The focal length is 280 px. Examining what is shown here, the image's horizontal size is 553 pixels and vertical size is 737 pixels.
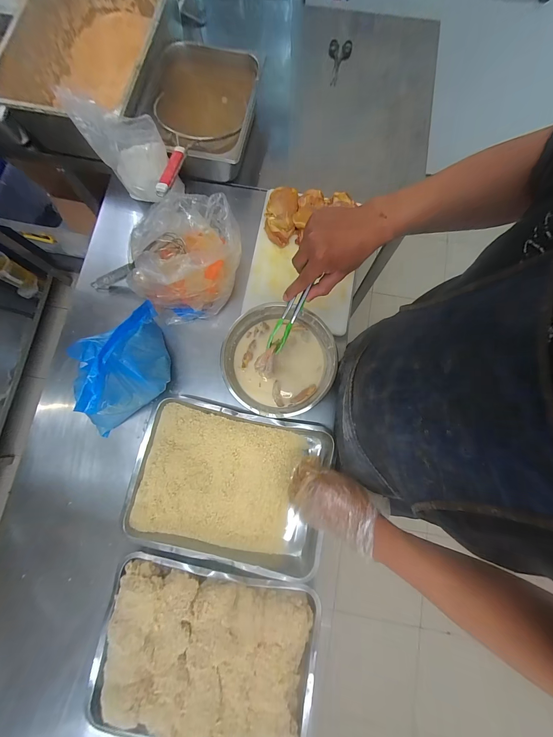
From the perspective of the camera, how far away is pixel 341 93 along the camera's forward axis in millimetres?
1127

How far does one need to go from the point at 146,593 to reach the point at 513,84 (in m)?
2.153

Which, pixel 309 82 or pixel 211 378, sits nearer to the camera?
pixel 211 378

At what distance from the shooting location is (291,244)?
0.668 meters

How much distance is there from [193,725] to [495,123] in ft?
7.480

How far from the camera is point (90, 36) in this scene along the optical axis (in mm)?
764

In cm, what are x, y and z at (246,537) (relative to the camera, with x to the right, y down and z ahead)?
(-6.0, 33.3, 54.9)

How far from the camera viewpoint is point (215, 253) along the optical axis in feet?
1.729

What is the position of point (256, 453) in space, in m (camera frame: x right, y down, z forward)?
(-0.042, 0.176, 0.578)

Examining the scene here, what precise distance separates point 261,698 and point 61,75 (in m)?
1.443

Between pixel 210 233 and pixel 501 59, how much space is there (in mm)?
1493

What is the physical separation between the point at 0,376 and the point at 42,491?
45.55 inches

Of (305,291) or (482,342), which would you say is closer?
(482,342)

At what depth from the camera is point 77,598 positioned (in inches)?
21.93

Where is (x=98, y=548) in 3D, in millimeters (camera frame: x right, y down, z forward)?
(-363, 367, 567)

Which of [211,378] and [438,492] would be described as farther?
[211,378]

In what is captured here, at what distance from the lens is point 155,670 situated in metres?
0.476

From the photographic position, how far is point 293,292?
442 mm

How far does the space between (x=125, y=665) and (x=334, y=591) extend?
1126mm

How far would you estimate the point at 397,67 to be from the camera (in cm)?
102.1

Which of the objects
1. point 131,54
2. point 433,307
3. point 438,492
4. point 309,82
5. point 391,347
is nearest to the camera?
point 438,492

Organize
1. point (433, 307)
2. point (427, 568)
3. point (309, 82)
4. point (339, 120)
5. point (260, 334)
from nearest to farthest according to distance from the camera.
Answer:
point (433, 307), point (427, 568), point (260, 334), point (309, 82), point (339, 120)

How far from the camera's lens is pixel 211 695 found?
47.5cm
